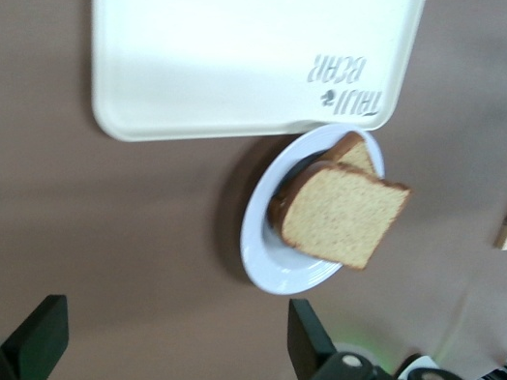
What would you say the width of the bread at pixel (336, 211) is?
13.5 cm
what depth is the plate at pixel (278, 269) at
45.5 cm
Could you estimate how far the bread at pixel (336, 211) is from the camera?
40.3 cm
